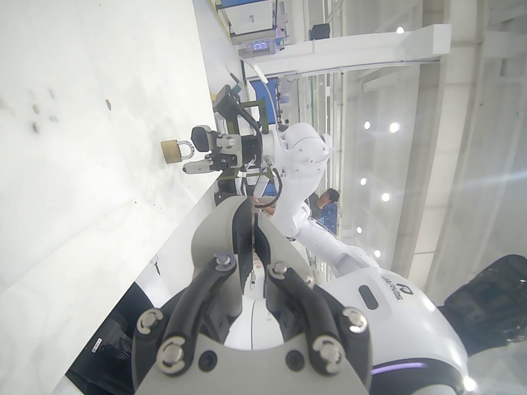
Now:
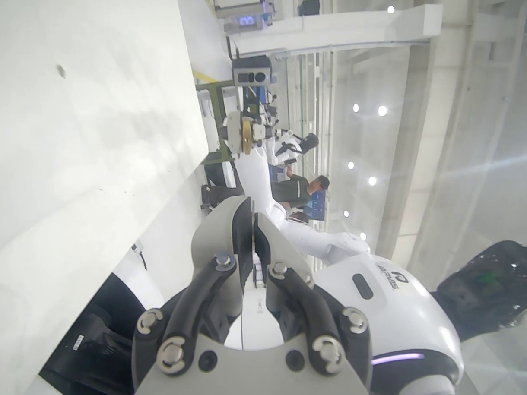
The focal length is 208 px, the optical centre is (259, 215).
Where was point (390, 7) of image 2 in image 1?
[399, 29]
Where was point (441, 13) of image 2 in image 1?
[450, 32]
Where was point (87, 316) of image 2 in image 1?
[107, 321]
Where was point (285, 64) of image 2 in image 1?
[296, 85]
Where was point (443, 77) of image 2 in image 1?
[454, 93]
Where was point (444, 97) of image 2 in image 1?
[456, 113]
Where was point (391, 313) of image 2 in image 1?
[395, 323]
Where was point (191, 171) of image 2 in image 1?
[208, 187]
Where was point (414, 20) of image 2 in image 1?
[423, 39]
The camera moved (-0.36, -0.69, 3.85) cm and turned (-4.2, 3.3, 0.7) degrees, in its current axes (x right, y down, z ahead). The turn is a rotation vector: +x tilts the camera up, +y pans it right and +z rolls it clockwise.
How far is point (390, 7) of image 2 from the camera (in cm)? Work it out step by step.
In image 1: (399, 29)
Lens distortion: too large to triangulate
Estimated depth ≈ 324.8 cm
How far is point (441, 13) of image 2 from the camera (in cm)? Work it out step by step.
In image 1: (450, 32)
Lens distortion: too large to triangulate
Estimated depth ≈ 248.4 cm
